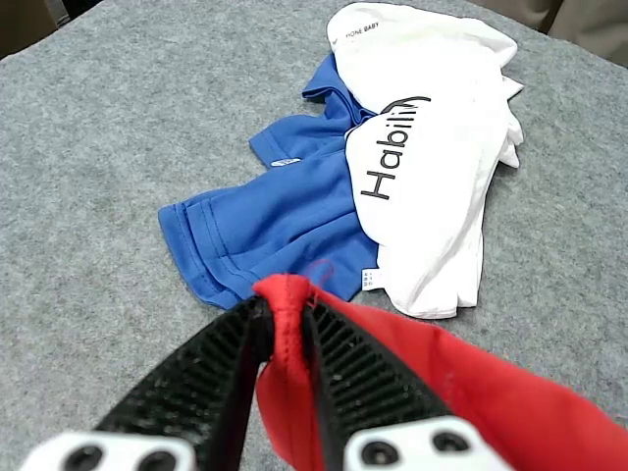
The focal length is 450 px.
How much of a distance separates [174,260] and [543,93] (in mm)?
330

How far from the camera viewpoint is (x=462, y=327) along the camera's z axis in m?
0.285

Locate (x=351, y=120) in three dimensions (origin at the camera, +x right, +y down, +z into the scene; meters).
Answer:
(0.038, -0.085, 0.346)

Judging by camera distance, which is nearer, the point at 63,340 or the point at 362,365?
the point at 362,365

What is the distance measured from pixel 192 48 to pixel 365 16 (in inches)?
6.22

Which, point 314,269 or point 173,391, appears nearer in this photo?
point 173,391

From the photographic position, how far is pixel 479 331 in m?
0.283

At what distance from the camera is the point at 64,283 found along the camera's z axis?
0.983 feet

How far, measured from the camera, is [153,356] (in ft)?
0.898

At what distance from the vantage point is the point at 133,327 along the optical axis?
0.283 meters

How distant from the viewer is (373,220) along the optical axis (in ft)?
0.946

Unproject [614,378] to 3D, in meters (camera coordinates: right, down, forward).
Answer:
(0.187, 0.088, 0.267)

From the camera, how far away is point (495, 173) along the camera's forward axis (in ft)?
1.122

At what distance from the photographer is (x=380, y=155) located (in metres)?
0.296

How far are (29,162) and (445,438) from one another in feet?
1.227

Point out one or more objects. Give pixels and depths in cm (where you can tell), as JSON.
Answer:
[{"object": "blue shirt", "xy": [266, 217], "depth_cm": 30.5}, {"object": "red shirt", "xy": [451, 393]}, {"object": "white shirt", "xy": [432, 167], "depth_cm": 29.1}]

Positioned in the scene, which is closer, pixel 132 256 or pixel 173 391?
pixel 173 391

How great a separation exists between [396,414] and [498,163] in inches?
11.97
